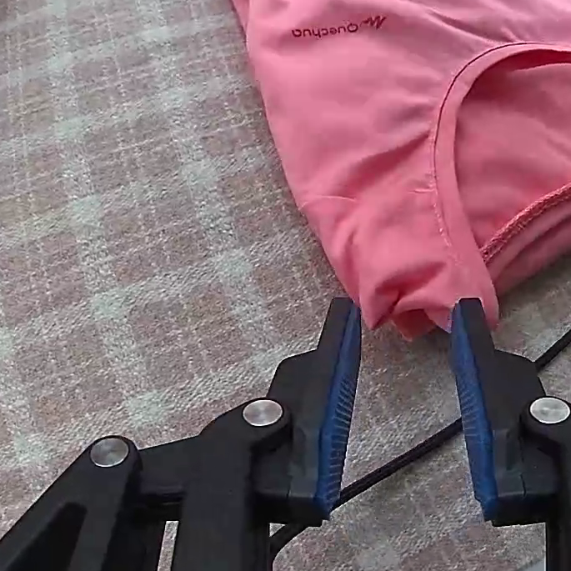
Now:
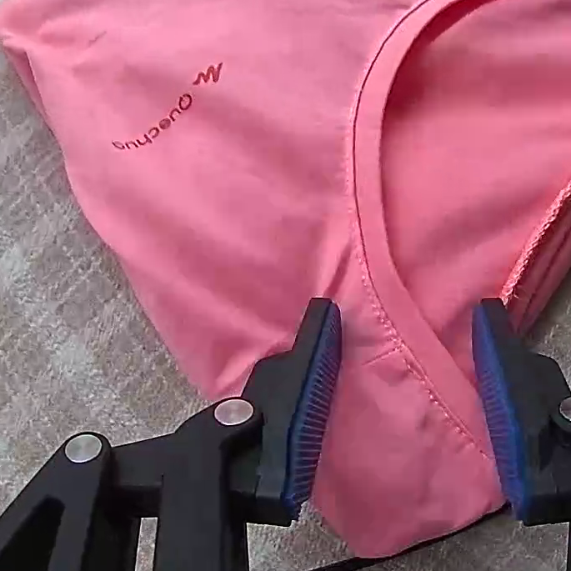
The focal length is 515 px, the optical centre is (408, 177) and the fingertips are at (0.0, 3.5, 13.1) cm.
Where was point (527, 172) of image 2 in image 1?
[552, 164]
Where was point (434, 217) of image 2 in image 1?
[485, 156]
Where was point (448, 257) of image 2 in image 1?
[488, 181]
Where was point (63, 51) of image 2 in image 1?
out of view
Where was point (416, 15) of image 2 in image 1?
[512, 47]
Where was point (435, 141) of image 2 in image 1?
[499, 121]
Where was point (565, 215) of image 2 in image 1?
out of view
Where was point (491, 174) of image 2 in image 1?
[528, 154]
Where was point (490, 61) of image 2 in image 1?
[552, 98]
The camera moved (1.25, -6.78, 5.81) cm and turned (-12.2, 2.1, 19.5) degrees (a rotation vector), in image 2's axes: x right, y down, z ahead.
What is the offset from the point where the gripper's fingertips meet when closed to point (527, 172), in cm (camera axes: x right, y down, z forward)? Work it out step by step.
In image 1: (552, 164)
Lens distortion: small
Without the rotation = (552, 164) rotated by (12.2, -2.1, -19.5) degrees = (505, 8)
Parallax in y = 8 - 172 = -164 px
Pixels from centre = 8 - 177 = -169 px
Depth = (focal length * move down - pixels from centre * move ahead) / parallax = (515 * (-6.78) - (-169) * 5.81) / (-164) = (-3491.7 - (-981.89)) / (-164) = -2509.81 / (-164) = 15.3 cm
Right of the camera = (x - centre x) * depth / focal length = (527 - 408) * 15.3 / 515 = 3.5 cm
Down from the camera = (y - centre y) * depth / focal length = (172 - 177) * 15.3 / 515 = -0.1 cm
From the fingertips = (right, down, depth) - fingertips = (3.5, -0.1, 15.3) - (0.0, 3.5, 13.1) = (3.5, -3.6, 2.2) cm
Between the fingers? no
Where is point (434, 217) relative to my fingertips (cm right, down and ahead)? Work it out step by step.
In image 1: (485, 156)
Lens distortion: small
Without the rotation = (485, 156) rotated by (12.2, -2.1, -19.5) degrees = (438, 23)
Parallax in y = 23 - 217 = -194 px
Pixels from centre = 23 - 177 = -154 px
Depth = (focal length * move down - pixels from centre * move ahead) / parallax = (515 * (-6.78) - (-154) * 5.81) / (-194) = (-3491.7 - (-894.74)) / (-194) = -2596.96 / (-194) = 13.4 cm
Right of the camera = (x - centre x) * depth / focal length = (434 - 408) * 13.4 / 515 = 0.7 cm
Down from the camera = (y - centre y) * depth / focal length = (217 - 177) * 13.4 / 515 = 1.0 cm
From the fingertips = (right, down, depth) - fingertips = (0.7, 1.0, 13.4) - (0.0, 3.5, 13.1) = (0.7, -2.5, 0.3) cm
Between the fingers? no
